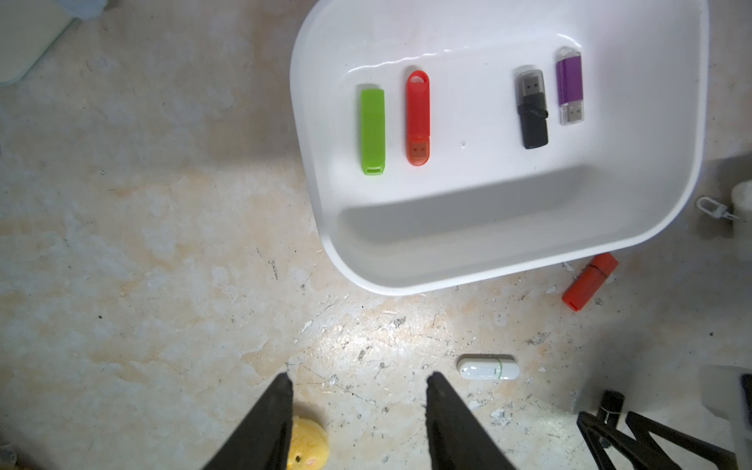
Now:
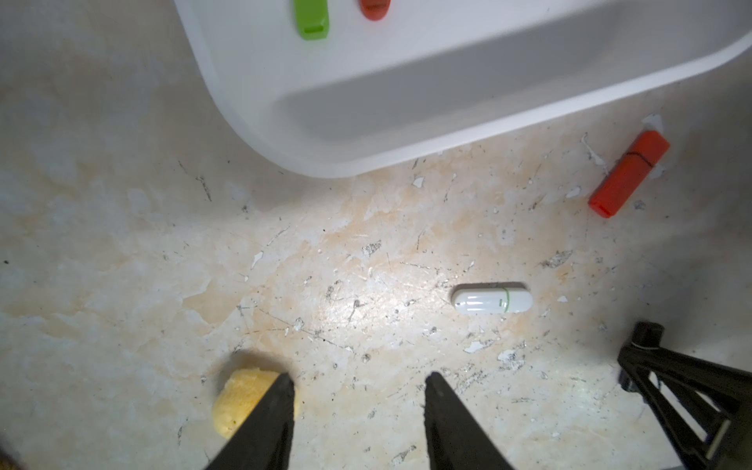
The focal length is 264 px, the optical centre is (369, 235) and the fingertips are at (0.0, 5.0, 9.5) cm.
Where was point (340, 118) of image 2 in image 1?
[386, 229]
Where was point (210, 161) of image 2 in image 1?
[281, 250]
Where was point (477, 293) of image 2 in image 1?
[477, 362]
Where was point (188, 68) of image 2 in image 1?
[276, 184]
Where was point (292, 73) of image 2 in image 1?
[354, 196]
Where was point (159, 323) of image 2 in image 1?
[218, 373]
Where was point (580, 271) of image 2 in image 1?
[555, 348]
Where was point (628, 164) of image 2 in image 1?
[590, 273]
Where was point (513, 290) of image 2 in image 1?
[504, 361]
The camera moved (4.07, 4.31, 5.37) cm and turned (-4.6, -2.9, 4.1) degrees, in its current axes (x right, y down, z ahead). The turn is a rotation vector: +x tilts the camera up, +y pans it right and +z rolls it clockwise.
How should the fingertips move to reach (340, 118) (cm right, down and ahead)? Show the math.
In image 1: (386, 229)
Lens distortion: small, but non-square pixels can throw off triangulation
Depth ~ 16.3 cm
Right of the camera ~ -1.8 cm
Down from the camera ~ -6.8 cm
From the fingertips = (right, down, depth) - fingertips = (-1.8, -6.8, 16.3) - (0.0, 5.0, 9.5) = (-1.8, -11.8, 6.8) cm
Would the fingertips close on that exact spot? no
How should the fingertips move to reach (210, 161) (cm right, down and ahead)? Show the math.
In image 1: (281, 250)
Lens distortion: small
Without the rotation = (281, 250) rotated by (4.6, 2.9, -4.1) degrees = (296, 234)
Disparity in x = 296 - 210 = 86 px
Pixels from centre = 296 - 369 = -73 px
Depth = (focal length * move right - pixels from centre * move ahead) / disparity = (264 * 4.07 - (-73) * 5.37) / 86 = (1074.48 - (-392.01)) / 86 = 1466.49 / 86 = 17.1 cm
Right of the camera ~ -10.4 cm
Down from the camera ~ -4.4 cm
From the fingertips = (right, down, depth) - fingertips = (-10.4, -4.4, 17.1) - (0.0, 5.0, 9.5) = (-10.4, -9.4, 7.6) cm
Would the fingertips close on that exact spot? no
